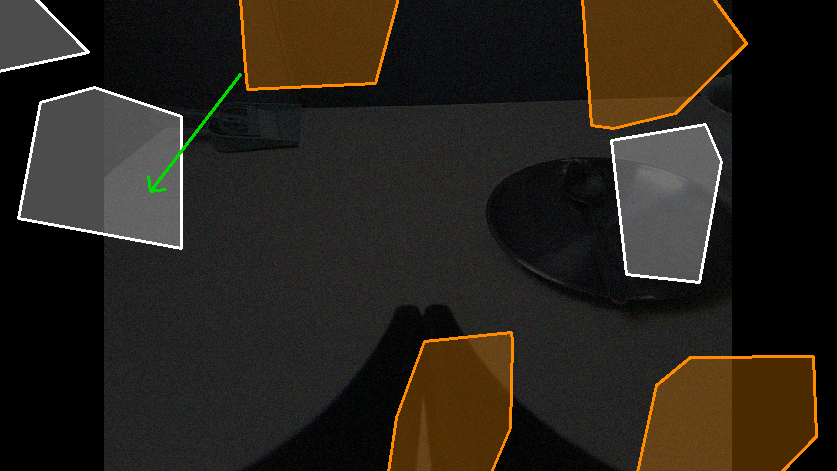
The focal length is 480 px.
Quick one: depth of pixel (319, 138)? About 61.8 cm
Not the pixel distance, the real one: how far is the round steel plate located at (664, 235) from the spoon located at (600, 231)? About 4.9 cm
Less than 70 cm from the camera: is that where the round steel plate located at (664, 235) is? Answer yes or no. Yes
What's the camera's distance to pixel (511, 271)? About 38.6 cm
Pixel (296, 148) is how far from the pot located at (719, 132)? About 44.7 cm
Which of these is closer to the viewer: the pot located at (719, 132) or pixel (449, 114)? The pot located at (719, 132)
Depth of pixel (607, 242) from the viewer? About 40.4 cm
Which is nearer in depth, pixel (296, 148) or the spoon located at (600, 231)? The spoon located at (600, 231)
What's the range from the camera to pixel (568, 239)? About 41.2 cm
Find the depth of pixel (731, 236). About 38.0 cm
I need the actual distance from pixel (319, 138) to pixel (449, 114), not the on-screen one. About 17.7 cm
